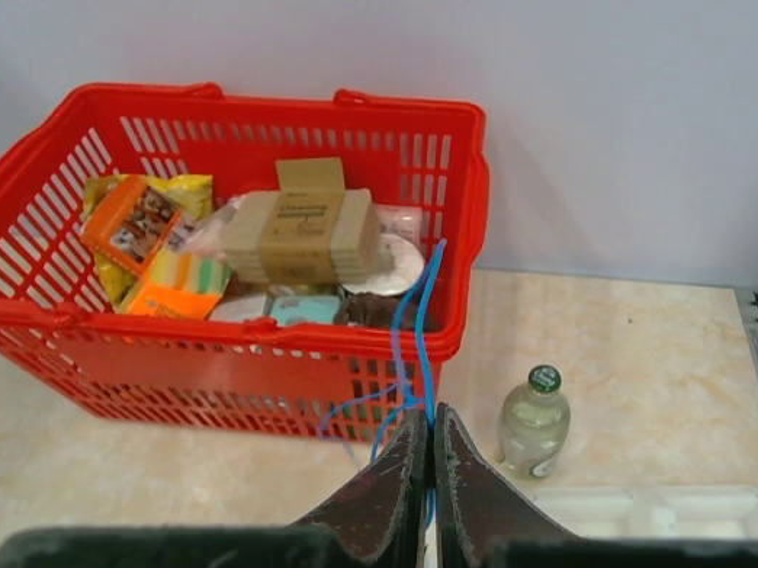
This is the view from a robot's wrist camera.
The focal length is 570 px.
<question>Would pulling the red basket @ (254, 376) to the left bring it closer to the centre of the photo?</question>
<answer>No</answer>
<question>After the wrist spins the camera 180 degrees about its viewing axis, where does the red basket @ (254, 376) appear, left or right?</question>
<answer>Right</answer>
